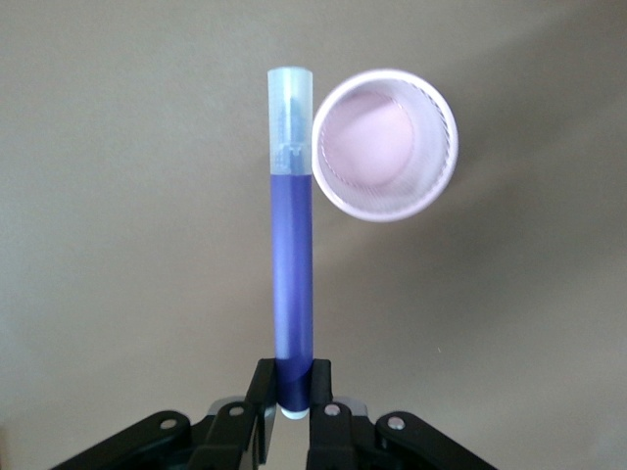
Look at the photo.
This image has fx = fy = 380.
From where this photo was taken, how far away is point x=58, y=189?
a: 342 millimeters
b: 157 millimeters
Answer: a
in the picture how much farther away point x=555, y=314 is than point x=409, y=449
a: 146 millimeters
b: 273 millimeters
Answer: b
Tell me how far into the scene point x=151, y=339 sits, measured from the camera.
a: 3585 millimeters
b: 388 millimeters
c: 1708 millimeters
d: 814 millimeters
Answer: b
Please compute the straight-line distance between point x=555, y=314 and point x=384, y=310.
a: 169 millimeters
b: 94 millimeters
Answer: a
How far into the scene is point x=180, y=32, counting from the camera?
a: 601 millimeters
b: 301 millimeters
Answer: b
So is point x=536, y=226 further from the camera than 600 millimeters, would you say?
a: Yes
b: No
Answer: b
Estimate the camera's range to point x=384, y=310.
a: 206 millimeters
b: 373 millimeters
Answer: b
